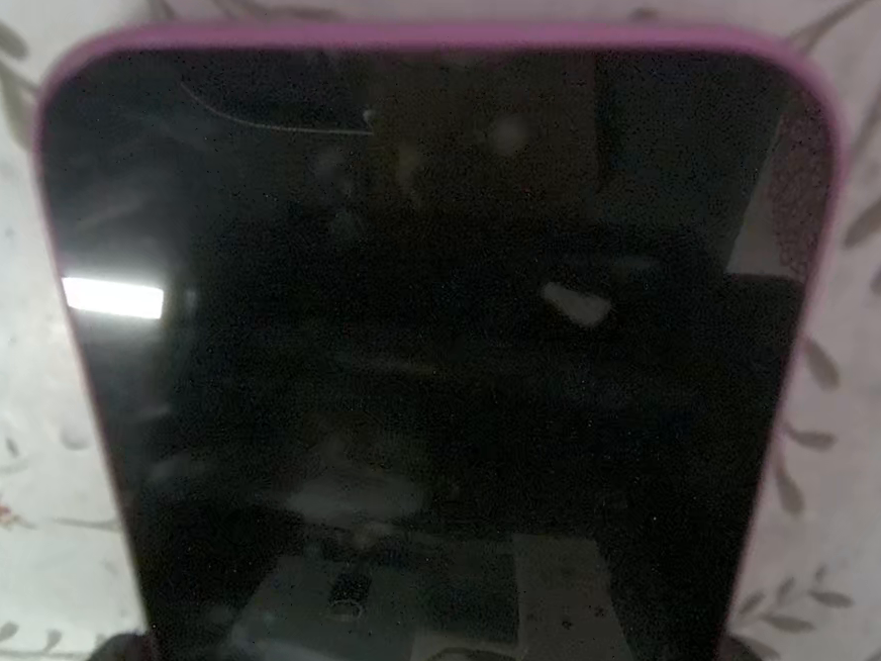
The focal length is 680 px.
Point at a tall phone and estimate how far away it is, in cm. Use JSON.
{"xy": [435, 262], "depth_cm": 6.2}
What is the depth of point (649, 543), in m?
0.073
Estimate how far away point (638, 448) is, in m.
0.068
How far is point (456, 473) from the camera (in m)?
0.071
